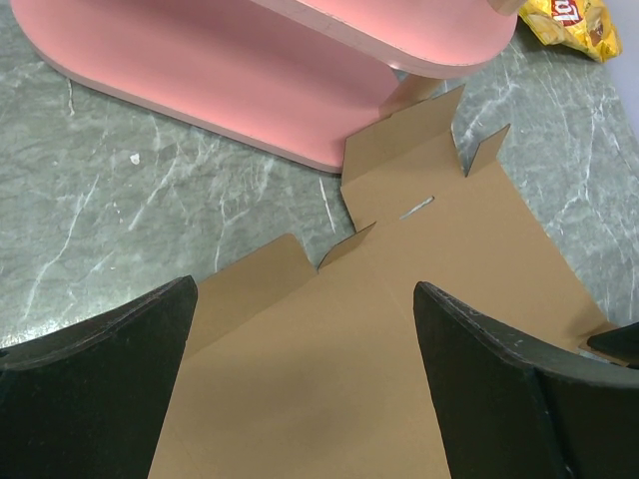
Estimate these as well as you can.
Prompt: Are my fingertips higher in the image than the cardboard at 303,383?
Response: Yes.

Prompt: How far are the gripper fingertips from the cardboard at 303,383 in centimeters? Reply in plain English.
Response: The Euclidean distance from the gripper fingertips to the cardboard at 303,383 is 24.1 cm.

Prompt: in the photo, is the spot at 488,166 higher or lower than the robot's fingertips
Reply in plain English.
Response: In the photo, the spot at 488,166 appears higher than the robot's fingertips.

